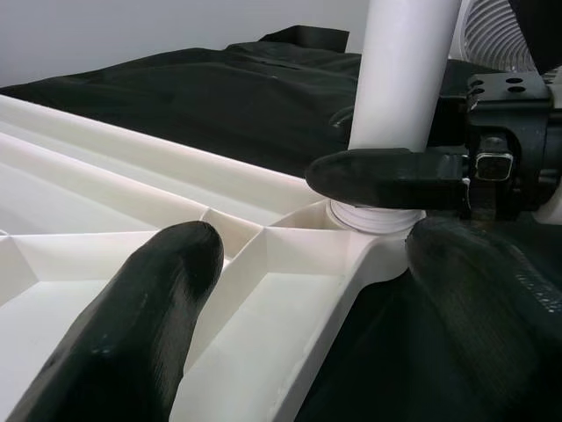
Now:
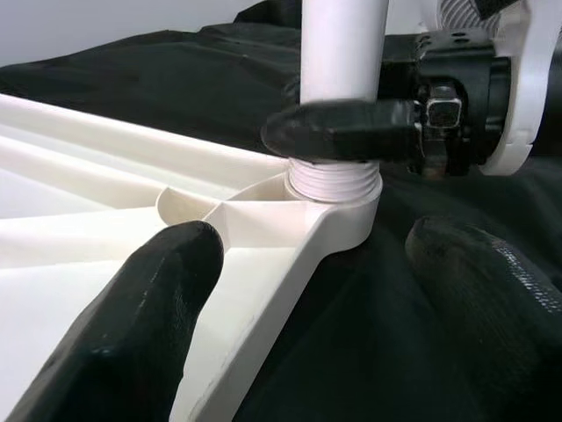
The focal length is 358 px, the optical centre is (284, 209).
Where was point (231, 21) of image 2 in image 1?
[256, 40]
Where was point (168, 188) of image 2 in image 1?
[209, 210]
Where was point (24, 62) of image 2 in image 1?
[60, 76]
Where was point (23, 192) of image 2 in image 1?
[60, 205]
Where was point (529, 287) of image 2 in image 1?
on the gripper
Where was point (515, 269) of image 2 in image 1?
on the gripper
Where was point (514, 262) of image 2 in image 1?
on the gripper
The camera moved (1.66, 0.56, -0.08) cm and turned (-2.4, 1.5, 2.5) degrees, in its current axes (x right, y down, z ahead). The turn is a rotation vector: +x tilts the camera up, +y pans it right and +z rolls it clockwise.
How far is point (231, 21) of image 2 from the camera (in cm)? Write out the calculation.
Match in image 1: (256, 40)
Lens distortion: small
Corrected for the turn = (256, 40) rotated by (2.4, -1.5, -2.5) degrees = (238, 22)
Shift in x = 238 − 231 = 7 px, too small to triangulate
Depth ≈ 67.6 cm
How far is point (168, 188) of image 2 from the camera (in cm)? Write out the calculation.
Match in image 1: (209, 210)
Lens distortion: small
Corrected for the turn = (209, 210) rotated by (2.4, -1.5, -2.5) degrees = (199, 198)
Shift in x = 199 − 168 = 31 px
Pixels from centre = 199 − 284 = -85 px
Depth = (focal length × move right − pixels from centre × move ahead) / shift = (358 × 1.66 − (-85) × (-0.08)) / 31 = (594.28 − 6.8) / 31 = 587.48 / 31 = 19.0 cm
